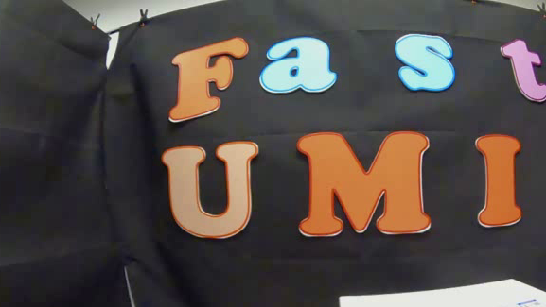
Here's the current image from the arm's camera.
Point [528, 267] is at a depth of 563 mm.
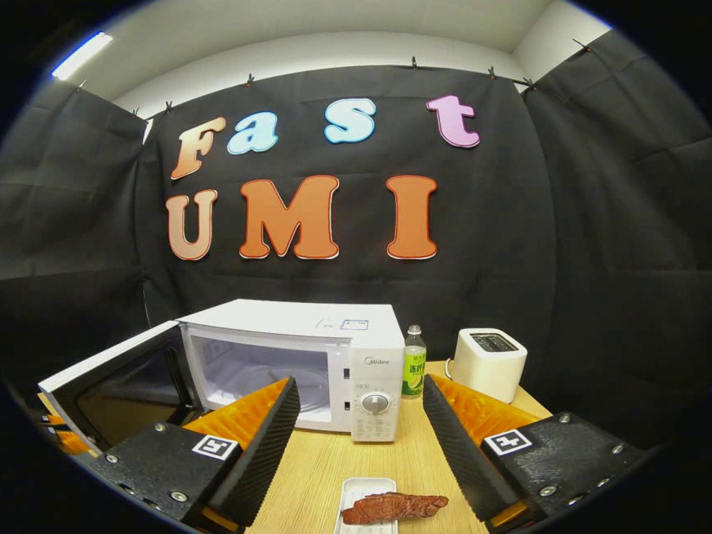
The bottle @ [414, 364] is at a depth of 563 mm.
